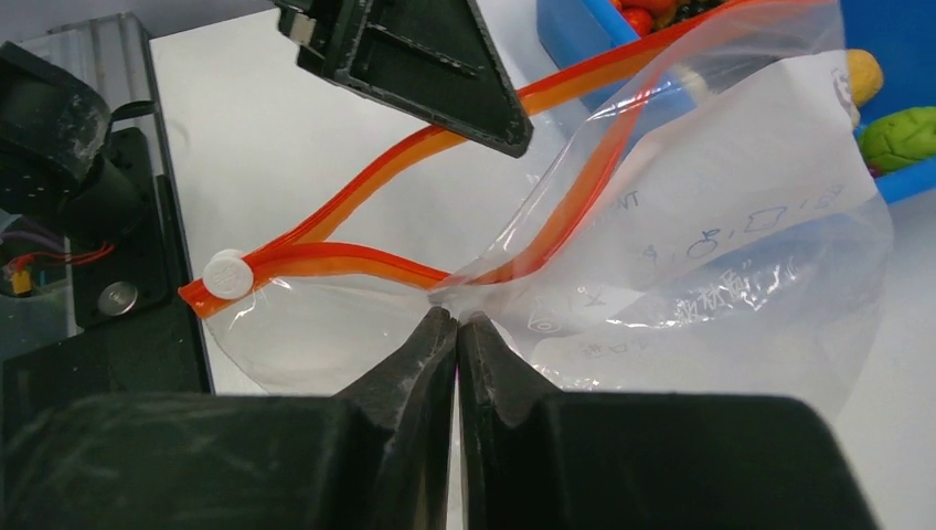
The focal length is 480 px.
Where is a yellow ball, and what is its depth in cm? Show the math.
Location: (865, 71)
Endpoints: (863, 50), (869, 98)
Apparent size = √((869 - 863)² + (98 - 50)²) = 48 px
Actual size ≈ 4.5 cm
Depth = focal length · actual size / apparent size = 480 · 4.5 / 48 = 45.0 cm
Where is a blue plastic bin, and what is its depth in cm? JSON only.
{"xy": [892, 41], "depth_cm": 43.6}
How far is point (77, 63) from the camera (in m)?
0.511
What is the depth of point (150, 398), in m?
0.034
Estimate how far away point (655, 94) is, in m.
0.138
